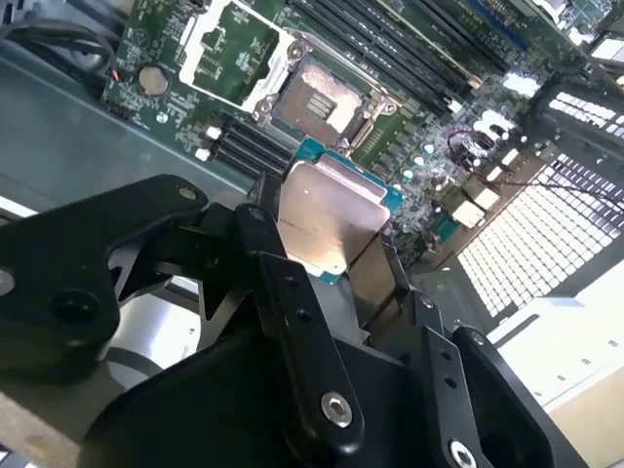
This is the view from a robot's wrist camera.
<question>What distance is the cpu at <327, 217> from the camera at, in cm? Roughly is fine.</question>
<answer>Somewhere near 15 cm.</answer>
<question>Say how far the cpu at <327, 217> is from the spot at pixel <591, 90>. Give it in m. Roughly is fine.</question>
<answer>Estimated: 0.23 m.</answer>
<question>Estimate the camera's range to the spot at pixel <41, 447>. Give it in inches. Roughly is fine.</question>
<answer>Approximately 2 in.</answer>
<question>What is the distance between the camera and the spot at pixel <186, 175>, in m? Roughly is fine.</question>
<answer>That's 0.30 m.</answer>
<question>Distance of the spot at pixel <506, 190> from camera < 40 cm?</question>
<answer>Yes</answer>
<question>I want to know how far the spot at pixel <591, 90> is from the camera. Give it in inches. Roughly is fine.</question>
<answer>The spot at pixel <591, 90> sits about 10 in away.</answer>
